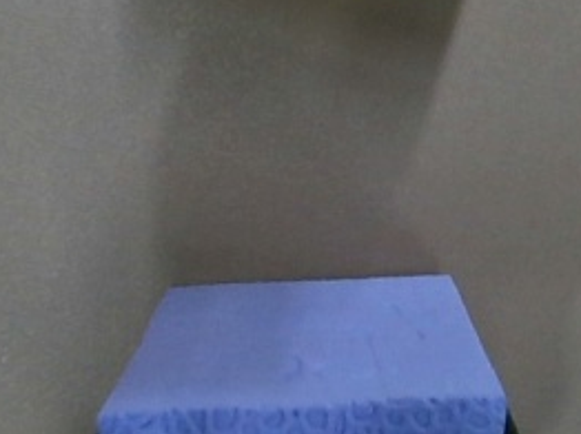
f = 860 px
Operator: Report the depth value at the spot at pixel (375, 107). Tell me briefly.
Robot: Approximately 176 millimeters.
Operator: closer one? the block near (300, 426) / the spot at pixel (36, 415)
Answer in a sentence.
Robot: It's the block near (300, 426).
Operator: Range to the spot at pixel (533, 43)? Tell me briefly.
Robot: Close to 173 millimeters.
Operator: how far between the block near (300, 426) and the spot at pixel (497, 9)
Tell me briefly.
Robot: About 95 millimeters, straight-line.
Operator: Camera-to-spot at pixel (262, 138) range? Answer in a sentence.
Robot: It's roughly 179 millimeters from the lens.
